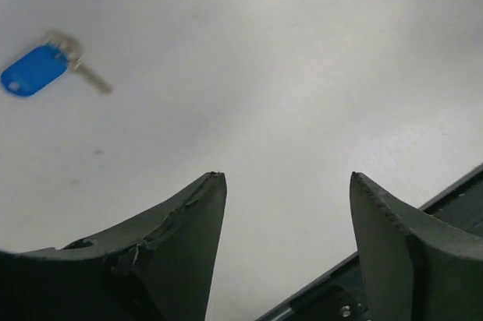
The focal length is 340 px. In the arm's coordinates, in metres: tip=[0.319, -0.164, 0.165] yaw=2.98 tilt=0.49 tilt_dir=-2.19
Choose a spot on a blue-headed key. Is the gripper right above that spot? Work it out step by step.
Blue-headed key: at (55, 58)
Spot straight below the gripper: (247, 85)
Error right in the image ≈ -0.135 m
Error up in the image ≈ 0.030 m
Image right, in the arm's axes = (cos(yaw), sin(yaw)) = (cos(2.98), sin(2.98)) = (-0.987, 0.161)
Image up, in the arm's axes = (-sin(yaw), cos(yaw)) = (-0.161, -0.987)
Move = error right × image right + error up × image up = -0.135 × (-0.987, 0.161) + 0.030 × (-0.161, -0.987) = (0.128, -0.051) m
New position = tip + move = (0.319, -0.164) + (0.128, -0.051) = (0.447, -0.215) m
Distance to move = √(0.128² + (-0.051)²) = 0.138 m
Lined up (within 0.02 m)? 0.138 ≥ 0.02, so no
